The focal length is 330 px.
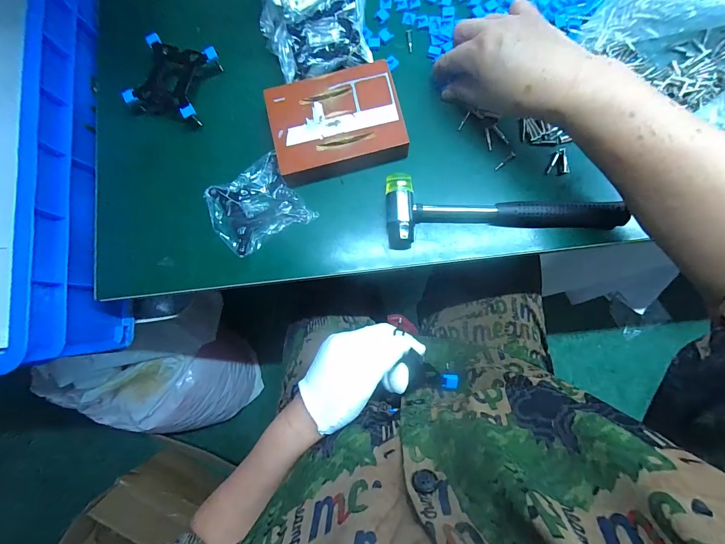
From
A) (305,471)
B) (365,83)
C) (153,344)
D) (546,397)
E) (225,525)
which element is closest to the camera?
(546,397)

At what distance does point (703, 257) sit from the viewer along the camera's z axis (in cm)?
24.7

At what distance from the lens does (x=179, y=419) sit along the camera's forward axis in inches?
32.96

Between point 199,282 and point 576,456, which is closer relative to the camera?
point 576,456

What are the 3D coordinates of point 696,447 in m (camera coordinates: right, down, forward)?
(0.213, 0.112, 0.208)

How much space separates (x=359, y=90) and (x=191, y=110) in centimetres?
19.4

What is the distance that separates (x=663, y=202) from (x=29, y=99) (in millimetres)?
618

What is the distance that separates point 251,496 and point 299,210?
0.282 meters

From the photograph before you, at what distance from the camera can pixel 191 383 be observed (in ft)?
2.713

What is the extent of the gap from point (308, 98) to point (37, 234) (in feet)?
1.009

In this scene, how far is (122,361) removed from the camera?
0.671 meters

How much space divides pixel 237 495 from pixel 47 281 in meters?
0.287

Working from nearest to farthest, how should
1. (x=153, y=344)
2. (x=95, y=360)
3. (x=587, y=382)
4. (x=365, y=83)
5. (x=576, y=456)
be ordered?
(x=576, y=456)
(x=365, y=83)
(x=95, y=360)
(x=153, y=344)
(x=587, y=382)

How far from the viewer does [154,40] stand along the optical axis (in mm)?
384

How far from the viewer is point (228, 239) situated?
1.187 feet

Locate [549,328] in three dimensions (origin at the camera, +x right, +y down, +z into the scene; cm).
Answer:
(61.7, 18.6, 108.0)

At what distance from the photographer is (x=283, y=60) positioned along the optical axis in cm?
36.0

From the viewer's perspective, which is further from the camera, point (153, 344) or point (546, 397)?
point (153, 344)

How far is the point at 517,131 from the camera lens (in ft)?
1.187

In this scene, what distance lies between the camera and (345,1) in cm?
33.2

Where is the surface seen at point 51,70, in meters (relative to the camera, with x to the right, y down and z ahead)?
(-0.354, -0.230, 0.373)

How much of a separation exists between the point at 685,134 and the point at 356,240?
27.9 centimetres

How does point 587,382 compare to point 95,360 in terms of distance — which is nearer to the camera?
point 95,360
